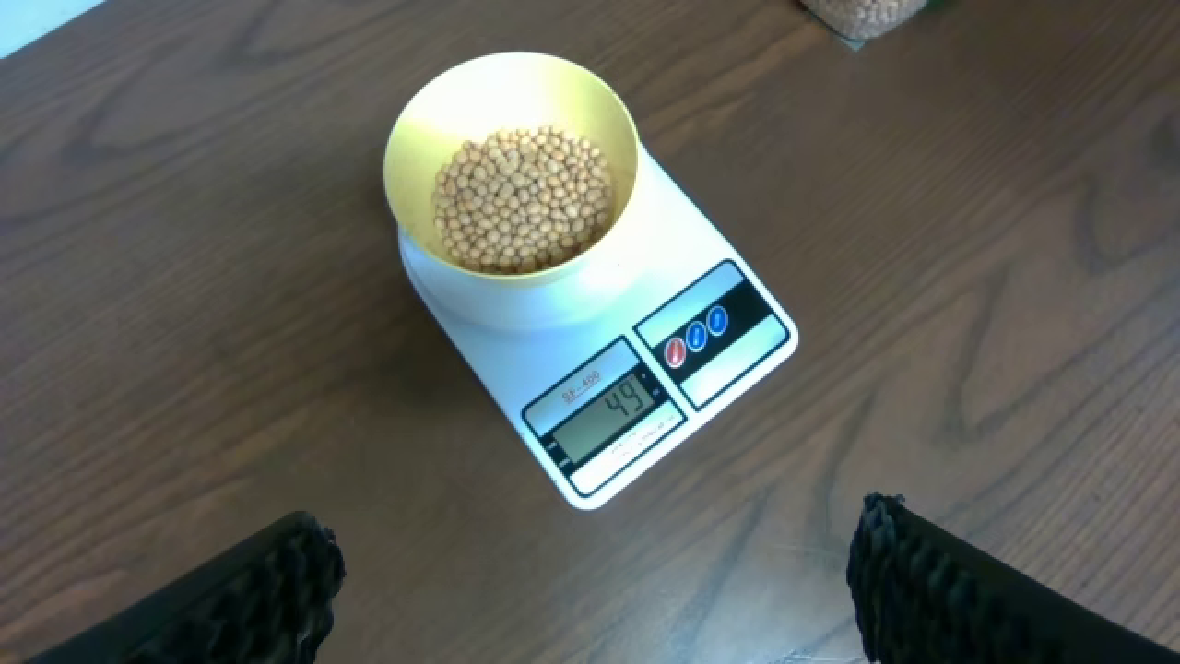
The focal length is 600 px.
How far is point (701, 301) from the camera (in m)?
0.322
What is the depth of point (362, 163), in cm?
37.3
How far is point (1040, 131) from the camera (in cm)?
37.4
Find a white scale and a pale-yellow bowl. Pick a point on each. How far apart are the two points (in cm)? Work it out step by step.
White scale: pixel (609, 380), depth ~ 31.0 cm
Pale-yellow bowl: pixel (509, 91), depth ~ 30.7 cm
Offset in the image plane ~ 15.7 cm
Depth offset = 31.0 - 30.7 = 0.3 cm
Straight-line distance = sqrt(offset in the image plane**2 + depth offset**2) = sqrt(15.7**2 + 0.3**2) = 15.7 cm
